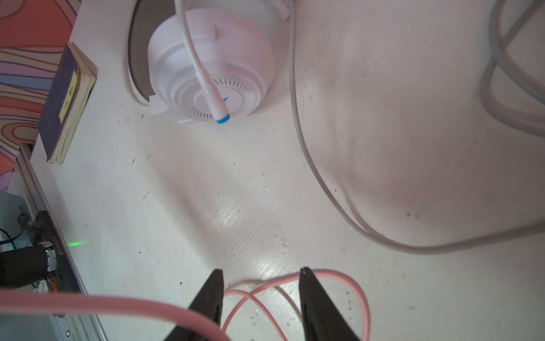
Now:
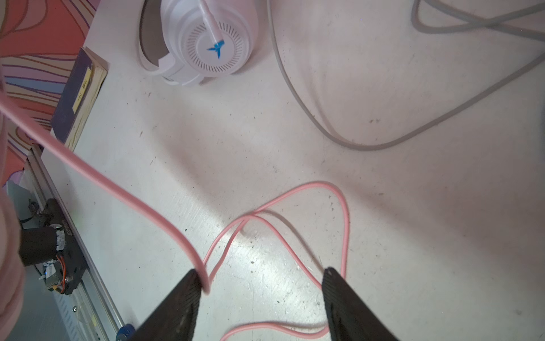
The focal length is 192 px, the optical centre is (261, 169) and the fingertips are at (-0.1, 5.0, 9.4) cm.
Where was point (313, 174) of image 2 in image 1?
[330, 260]
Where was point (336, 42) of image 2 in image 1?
[372, 100]
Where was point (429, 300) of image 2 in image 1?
out of view
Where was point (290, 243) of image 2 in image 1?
[297, 332]
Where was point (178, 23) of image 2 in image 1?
[172, 74]
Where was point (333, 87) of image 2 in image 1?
[362, 160]
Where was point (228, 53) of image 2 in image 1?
[234, 104]
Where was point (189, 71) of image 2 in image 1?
[186, 116]
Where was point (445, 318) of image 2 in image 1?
out of view
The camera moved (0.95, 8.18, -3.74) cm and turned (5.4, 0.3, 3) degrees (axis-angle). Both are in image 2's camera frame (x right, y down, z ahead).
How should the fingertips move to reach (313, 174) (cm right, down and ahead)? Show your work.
Match in image 1: (330, 260)
Lens distortion: small
With the camera's turn undone = (330, 260) rotated by (-5.4, -0.3, -3) degrees = (338, 279)
Shift in y = 279 − 174 = 105 px
Pixels from centre = 279 − 169 = 110 px
Depth = (focal length × move down − pixels from centre × move ahead) / shift = (192 × 8.18 − 110 × (-3.74)) / 105 = (1570.56 − (-411.4)) / 105 = 1981.96 / 105 = 18.9 cm
Right of the camera = (x − centre x) × depth / focal length = (313 − 261) × 18.9 / 192 = 5.1 cm
Down from the camera = (y − centre y) × depth / focal length = (174 − 169) × 18.9 / 192 = 0.5 cm
Offset = (right, down, depth) − fingertips = (5.1, 0.5, 18.9) − (-0.1, 5.0, 9.4) = (5.2, -4.5, 9.5) cm
Between the fingers? no
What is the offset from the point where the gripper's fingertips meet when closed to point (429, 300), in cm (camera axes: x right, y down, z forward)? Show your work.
Match in image 1: out of view, so can't triangulate
Depth by eye ≈ 14.9 cm
Right of the camera ≈ 13.2 cm
Down from the camera ≈ 9.6 cm
Offset = (right, down, depth) − fingertips = (13.2, 9.6, 14.9) − (-0.1, 5.0, 9.4) = (13.3, 4.6, 5.5) cm
Between the fingers? no
